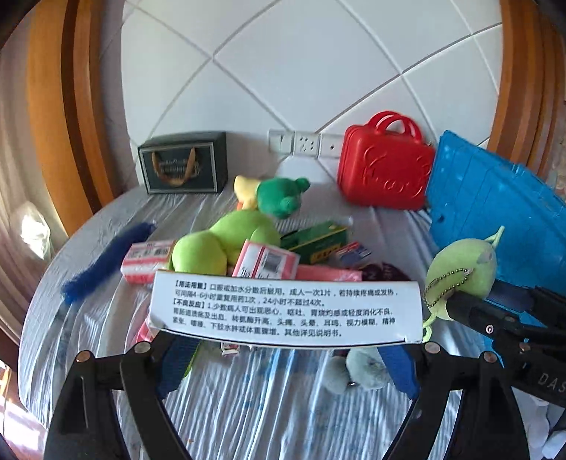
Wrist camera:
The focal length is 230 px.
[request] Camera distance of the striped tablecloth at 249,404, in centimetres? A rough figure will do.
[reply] It's roughly 25 cm from the lens.
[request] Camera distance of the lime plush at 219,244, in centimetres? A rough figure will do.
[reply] It's roughly 37 cm from the lens.
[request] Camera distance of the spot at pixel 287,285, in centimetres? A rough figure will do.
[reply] It's roughly 8 cm from the lens.
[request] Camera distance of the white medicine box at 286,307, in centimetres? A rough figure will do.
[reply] It's roughly 7 cm from the lens.
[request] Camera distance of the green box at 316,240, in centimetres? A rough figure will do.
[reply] It's roughly 45 cm from the lens.
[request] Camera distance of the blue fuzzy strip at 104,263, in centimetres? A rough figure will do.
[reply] It's roughly 41 cm from the lens.
